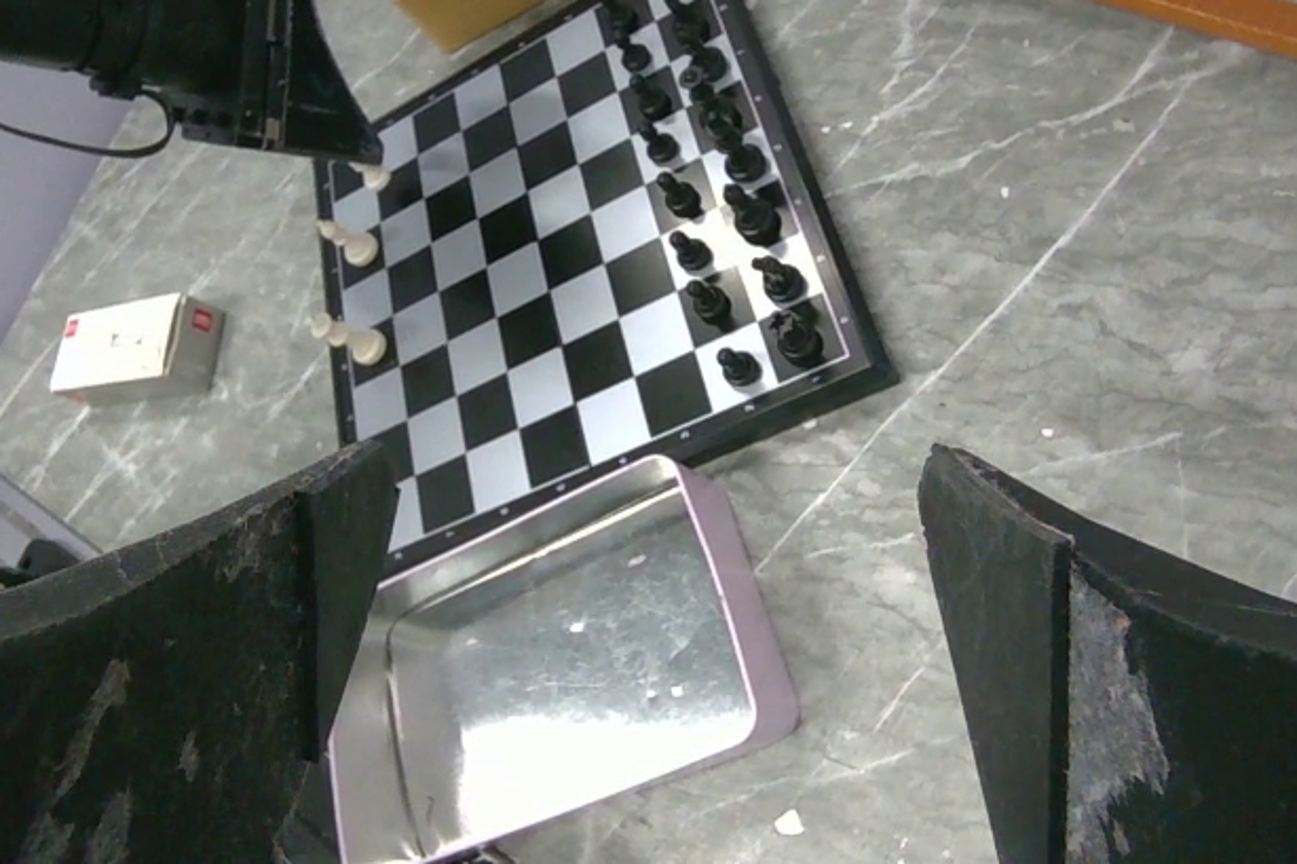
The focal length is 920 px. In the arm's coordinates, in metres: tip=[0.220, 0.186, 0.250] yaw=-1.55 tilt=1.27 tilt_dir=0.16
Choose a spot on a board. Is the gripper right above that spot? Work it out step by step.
Board: at (546, 379)
Going straight down, the gripper lands at: (926, 610)
Error right in the picture ~ -0.169 m
Error up in the picture ~ 0.113 m
Picture right, in the arm's axes = (cos(yaw), sin(yaw)) = (cos(-1.55), sin(-1.55)) = (0.021, -1.000)
Picture up, in the arm's axes = (-sin(yaw), cos(yaw)) = (1.000, 0.021)
Move = error right * picture right + error up * picture up = -0.169 * (0.021, -1.000) + 0.113 * (1.000, 0.021) = (0.109, 0.171) m
Target = tip + move = (0.220, 0.186) + (0.109, 0.171) = (0.329, 0.357) m
Length of the move = sqrt(0.109**2 + 0.171**2) = 0.203 m
Lined up (within 0.02 m)? 0.203 >= 0.02, so no
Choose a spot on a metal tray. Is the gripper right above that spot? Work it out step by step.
Metal tray: at (571, 674)
Going straight down, the gripper lands at: (926, 610)
Error right in the picture ~ -0.156 m
Error up in the picture ~ -0.022 m
Picture right, in the arm's axes = (cos(yaw), sin(yaw)) = (cos(-1.55), sin(-1.55)) = (0.021, -1.000)
Picture up, in the arm's axes = (-sin(yaw), cos(yaw)) = (1.000, 0.021)
Move = error right * picture right + error up * picture up = -0.156 * (0.021, -1.000) + (-0.022) * (1.000, 0.021) = (-0.025, 0.156) m
Target = tip + move = (0.220, 0.186) + (-0.025, 0.156) = (0.195, 0.342) m
Length of the move = sqrt((-0.025)**2 + 0.156**2) = 0.158 m
Lined up (within 0.02 m)? 0.158 >= 0.02, so no
